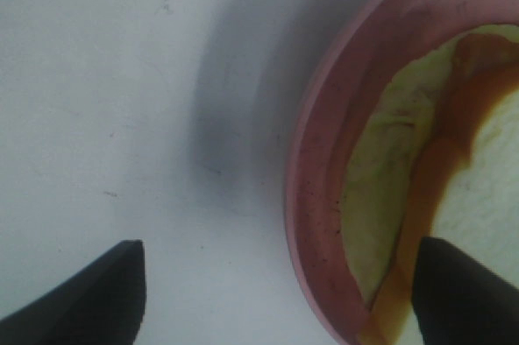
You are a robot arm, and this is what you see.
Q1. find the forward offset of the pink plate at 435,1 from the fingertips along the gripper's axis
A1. 0.083 m

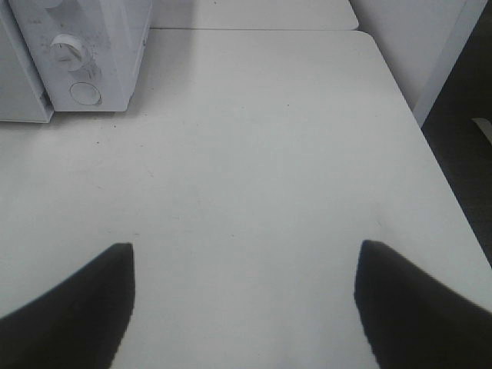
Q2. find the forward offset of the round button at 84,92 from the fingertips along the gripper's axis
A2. 0.390 m

